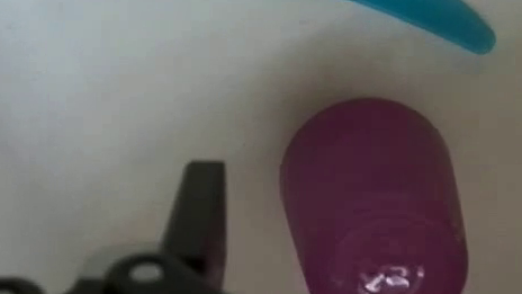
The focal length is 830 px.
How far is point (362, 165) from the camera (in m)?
0.317
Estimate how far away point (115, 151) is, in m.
0.365
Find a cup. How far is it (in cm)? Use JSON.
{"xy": [375, 219], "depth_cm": 29.1}
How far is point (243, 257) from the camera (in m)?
0.385
